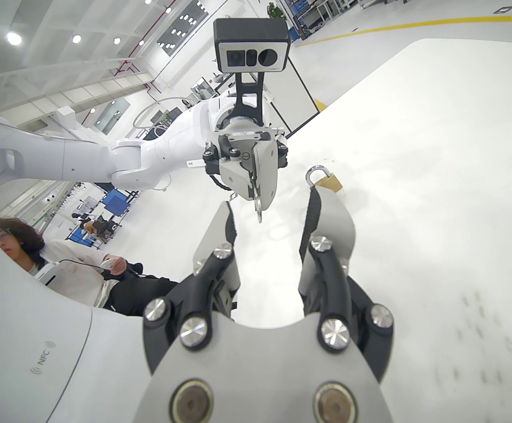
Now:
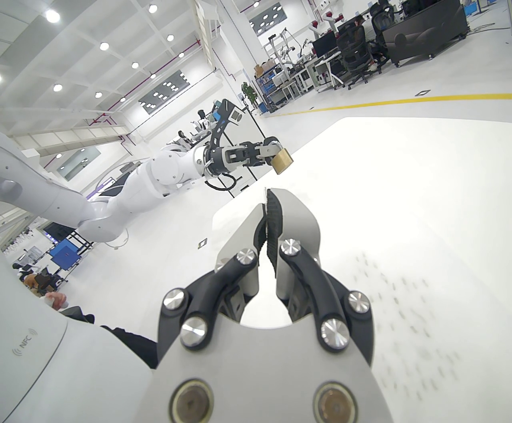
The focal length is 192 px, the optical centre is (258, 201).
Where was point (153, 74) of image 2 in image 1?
[168, 8]
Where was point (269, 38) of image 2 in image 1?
out of view
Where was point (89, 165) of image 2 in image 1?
[122, 117]
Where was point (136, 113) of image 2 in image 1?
[156, 56]
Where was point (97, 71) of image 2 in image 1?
[111, 13]
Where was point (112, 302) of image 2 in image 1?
[158, 246]
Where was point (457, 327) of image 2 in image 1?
out of view
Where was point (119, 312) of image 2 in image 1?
[165, 256]
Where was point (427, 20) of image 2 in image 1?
out of view
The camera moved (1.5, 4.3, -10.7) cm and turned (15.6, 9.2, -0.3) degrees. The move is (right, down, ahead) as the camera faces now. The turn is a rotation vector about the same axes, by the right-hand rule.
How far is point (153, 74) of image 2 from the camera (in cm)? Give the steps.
Match in image 1: (168, 8)
Lens distortion: too large to triangulate
Depth by eye ≈ 516.8 cm
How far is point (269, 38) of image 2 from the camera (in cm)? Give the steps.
Match in image 1: out of view, so can't triangulate
Depth by eye ≈ 512.2 cm
